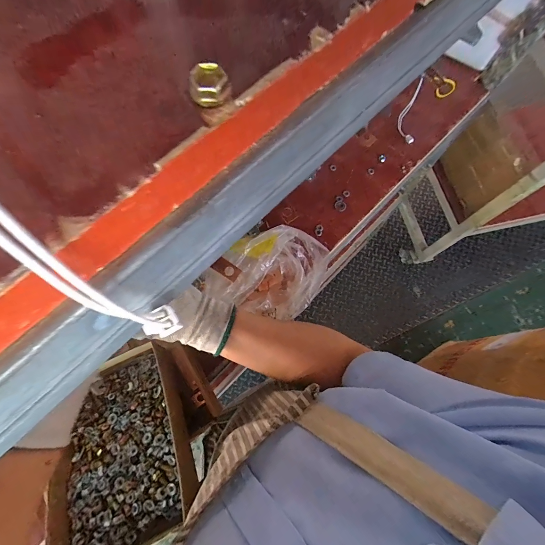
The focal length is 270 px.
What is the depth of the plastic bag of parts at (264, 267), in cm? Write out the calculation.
Edges: (224, 253), (318, 293)
Real span: about 15.5 cm
Span in the image = sqrt((318 - 224)^2 + (293 - 253)^2) = 102 px
Distance from the camera = focal length * real span / span in the image = 270 * 15.5 / 102 = 41.0 cm
